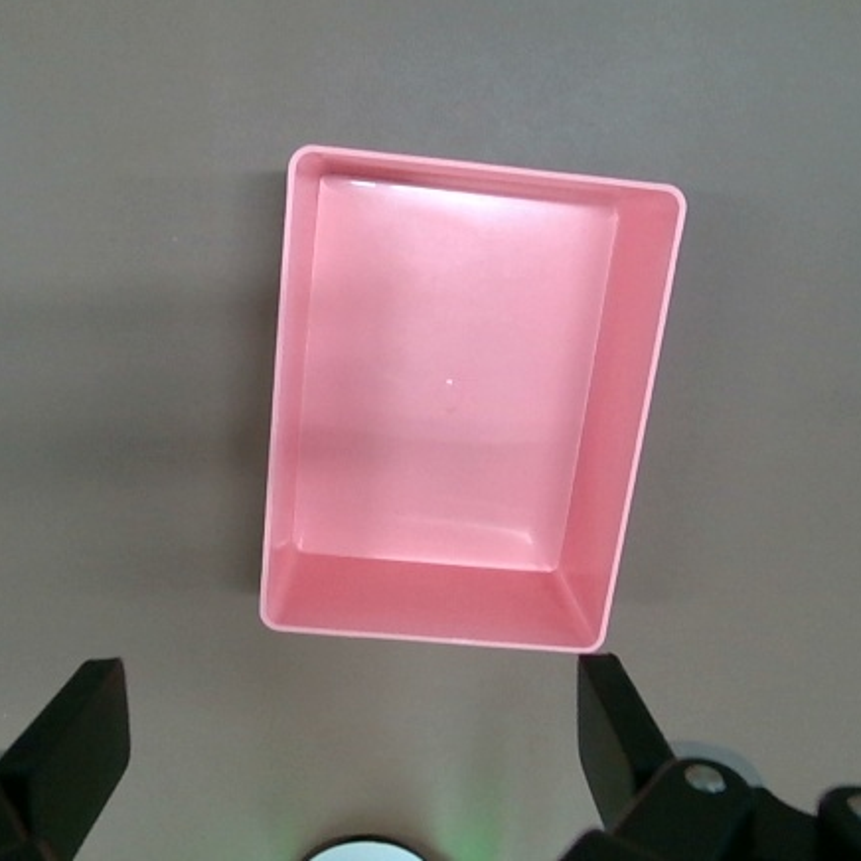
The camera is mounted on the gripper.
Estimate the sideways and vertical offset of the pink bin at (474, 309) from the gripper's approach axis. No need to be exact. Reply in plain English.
Move the gripper 7 cm right and 7 cm up.
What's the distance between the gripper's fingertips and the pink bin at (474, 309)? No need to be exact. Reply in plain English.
The fingertips are 43 cm from the pink bin.
